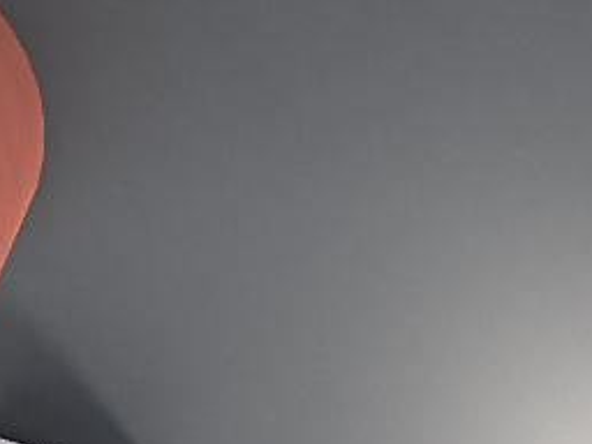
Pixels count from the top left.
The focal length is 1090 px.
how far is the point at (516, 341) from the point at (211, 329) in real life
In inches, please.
2.5 inches
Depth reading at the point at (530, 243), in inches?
8.6 inches
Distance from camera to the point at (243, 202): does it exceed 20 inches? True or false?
false
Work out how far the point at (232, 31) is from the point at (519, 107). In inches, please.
2.2 inches
